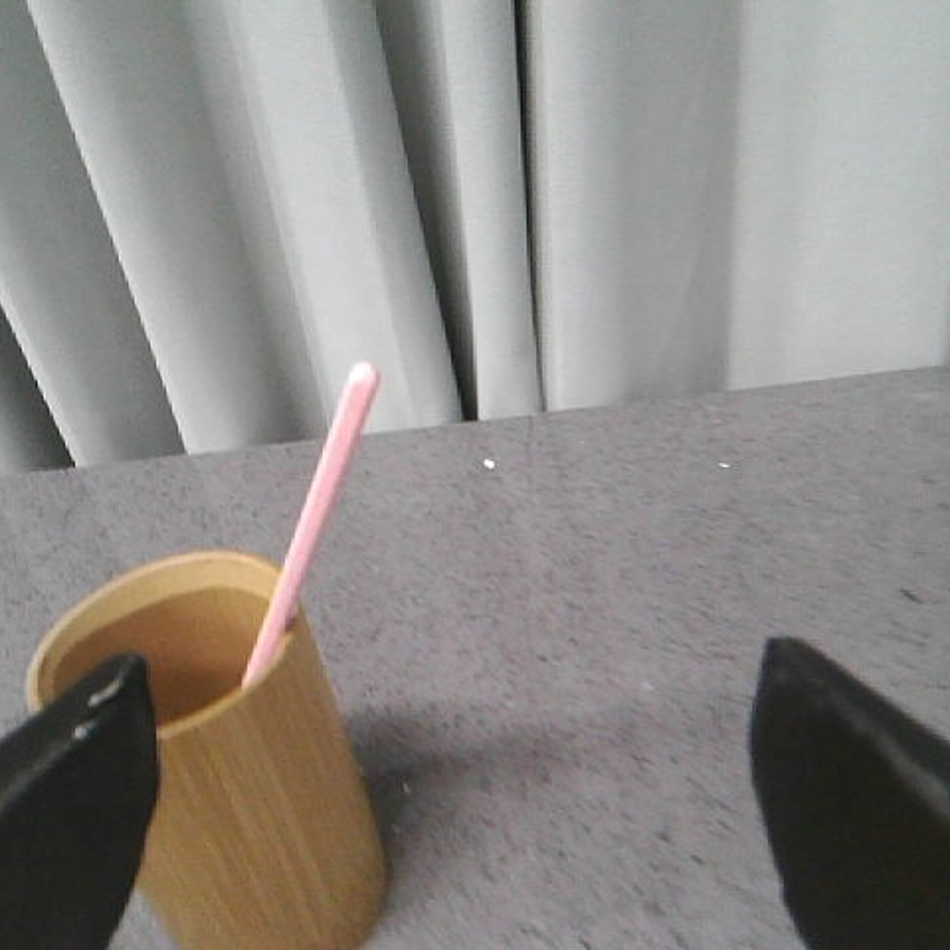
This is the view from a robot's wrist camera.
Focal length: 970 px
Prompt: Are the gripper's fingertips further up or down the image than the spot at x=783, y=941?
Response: up

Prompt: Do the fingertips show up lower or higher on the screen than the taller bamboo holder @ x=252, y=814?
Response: higher

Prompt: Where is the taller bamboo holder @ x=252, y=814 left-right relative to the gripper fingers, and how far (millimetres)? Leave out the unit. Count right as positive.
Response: -61

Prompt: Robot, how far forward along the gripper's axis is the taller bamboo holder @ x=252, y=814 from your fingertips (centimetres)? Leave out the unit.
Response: 12.9

